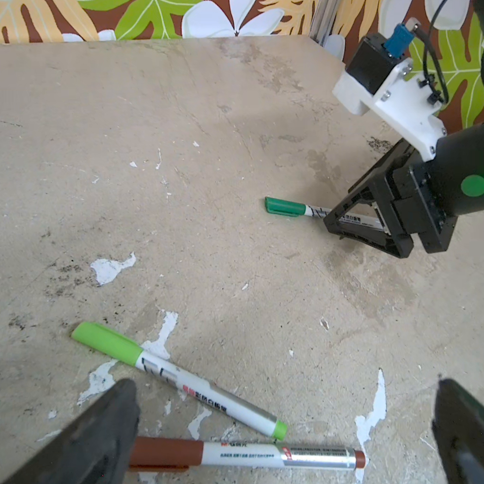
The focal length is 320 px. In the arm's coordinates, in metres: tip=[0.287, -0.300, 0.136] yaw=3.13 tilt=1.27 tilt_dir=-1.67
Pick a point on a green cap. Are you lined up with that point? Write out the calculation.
Green cap: pixel (104, 339)
Going straight down, the gripper lands at: (221, 480)
Gap right in the image ~ -0.083 m
Gap up in the image ~ 0.060 m
Image right, in the arm's axes = (cos(yaw), sin(yaw)) = (cos(3.13), sin(3.13)) = (-1.000, 0.012)
Image up, in the arm's axes = (-sin(yaw), cos(yaw)) = (-0.012, -1.000)
Move = gap right * image right + gap up * image up = -0.083 * (-1.000, 0.012) + 0.060 * (-0.012, -1.000) = (0.082, -0.061) m
New position = tip + move = (0.287, -0.300) + (0.082, -0.061) = (0.369, -0.361) m
Distance to move = sqrt(0.082**2 + (-0.061)**2) = 0.102 m
Lined up (within 0.02 m)? 0.102 >= 0.02, so no
